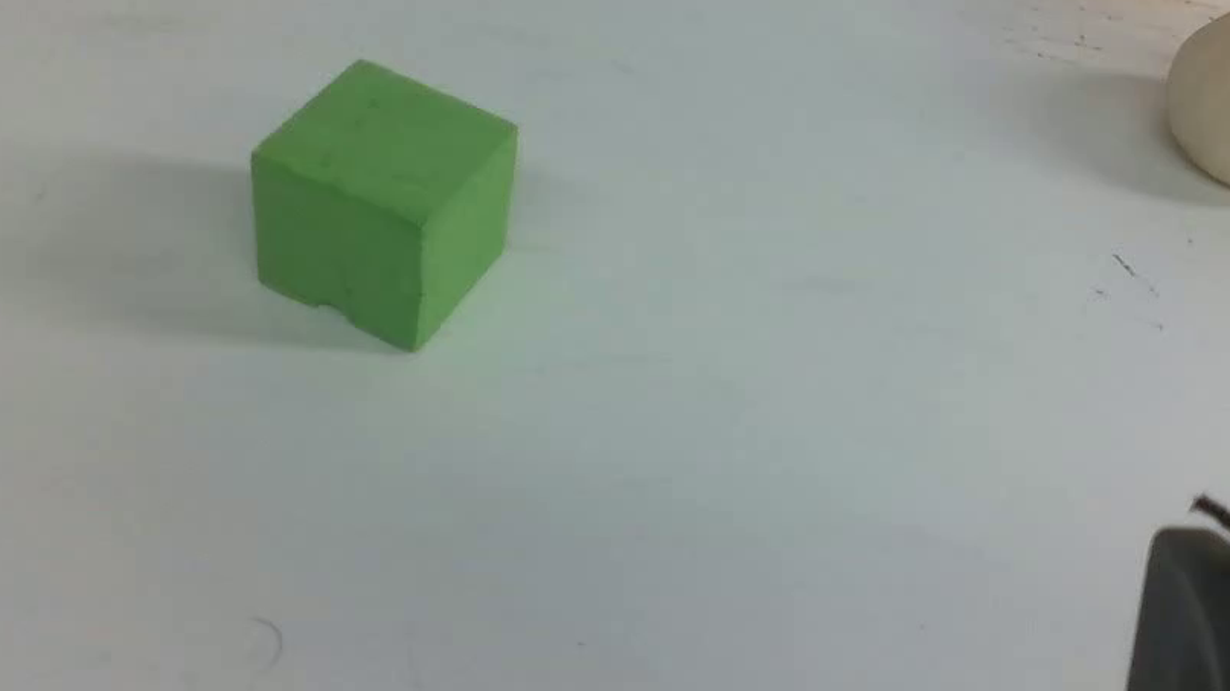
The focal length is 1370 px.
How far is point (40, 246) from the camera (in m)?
0.26
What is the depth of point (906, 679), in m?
0.23
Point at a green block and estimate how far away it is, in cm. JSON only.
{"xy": [384, 205], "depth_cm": 23.6}
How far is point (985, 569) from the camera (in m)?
0.25
